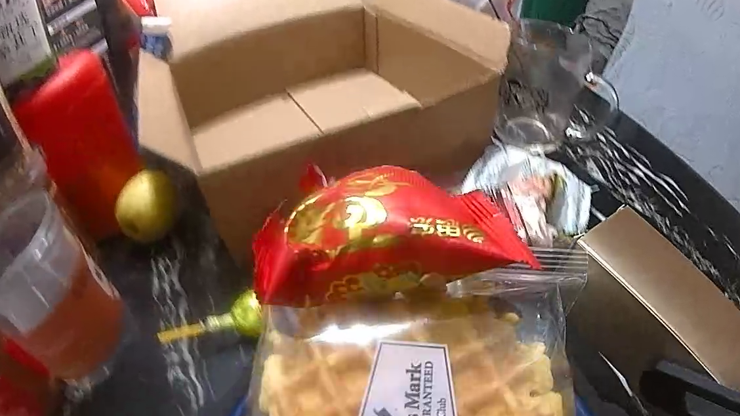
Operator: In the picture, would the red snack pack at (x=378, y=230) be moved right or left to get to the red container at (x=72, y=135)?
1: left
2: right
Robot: 1
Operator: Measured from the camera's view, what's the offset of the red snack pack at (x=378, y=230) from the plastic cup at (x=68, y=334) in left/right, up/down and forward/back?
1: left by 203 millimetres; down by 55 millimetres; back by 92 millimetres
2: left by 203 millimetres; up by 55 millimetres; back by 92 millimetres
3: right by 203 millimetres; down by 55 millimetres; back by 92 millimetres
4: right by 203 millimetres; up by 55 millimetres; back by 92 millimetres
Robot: 4
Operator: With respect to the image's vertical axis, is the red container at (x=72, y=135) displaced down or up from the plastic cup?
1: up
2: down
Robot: 1
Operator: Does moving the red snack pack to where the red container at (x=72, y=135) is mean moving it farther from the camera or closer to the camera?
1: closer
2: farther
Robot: 2
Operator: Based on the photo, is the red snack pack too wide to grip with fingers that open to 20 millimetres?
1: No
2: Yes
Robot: 2
